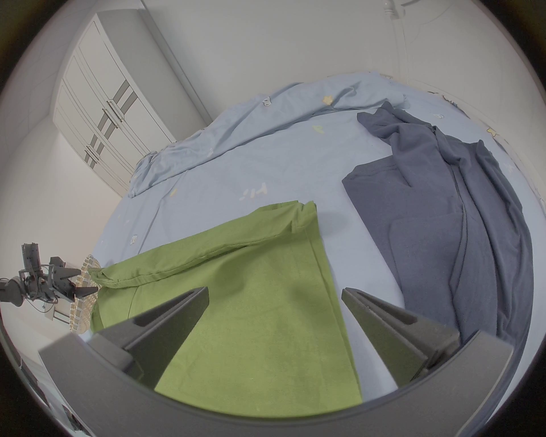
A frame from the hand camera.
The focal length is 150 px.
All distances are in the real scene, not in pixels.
direct distance the spot at column 253, row 92–the spot at column 298, row 86	92 centimetres.
measured distance the spot at column 295, row 170 to the spot at column 243, row 286	20 centimetres.
the spot at column 157, row 107 distance from viewpoint	72 centimetres.
